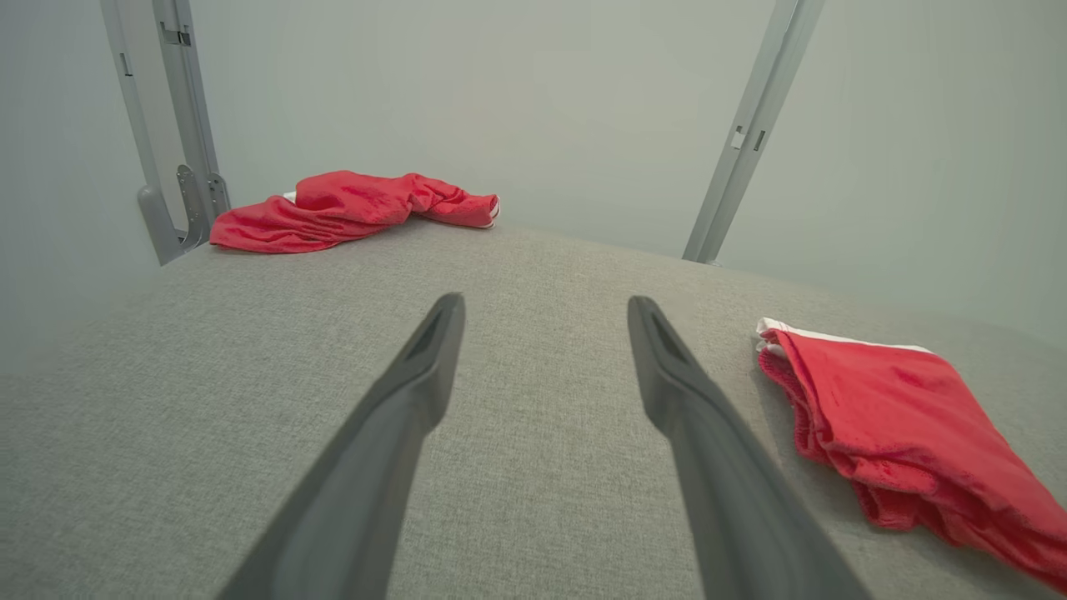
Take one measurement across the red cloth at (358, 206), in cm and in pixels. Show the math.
Real size ≈ 26.0 cm
Edge pixels: (213, 226), (465, 192)
Apparent size = sqrt((465 - 213)^2 + (226 - 192)^2) = 254 px
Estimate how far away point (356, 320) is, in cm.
29.4
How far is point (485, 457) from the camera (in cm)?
22.0
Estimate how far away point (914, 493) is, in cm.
21.0
